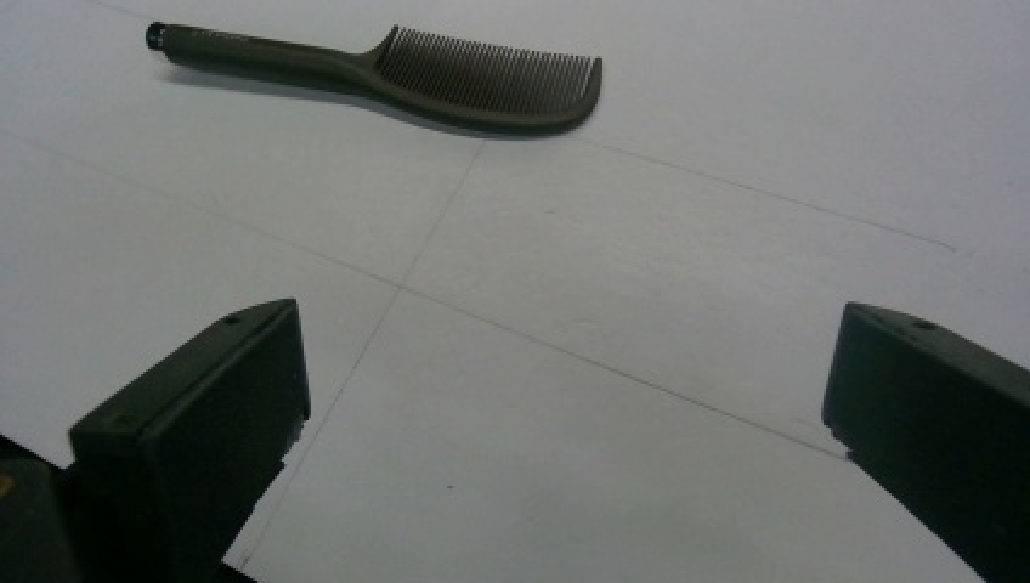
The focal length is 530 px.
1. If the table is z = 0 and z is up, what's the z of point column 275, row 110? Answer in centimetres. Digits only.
0.0
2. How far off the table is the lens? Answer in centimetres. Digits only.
18.5
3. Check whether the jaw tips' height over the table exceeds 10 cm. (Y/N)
N.
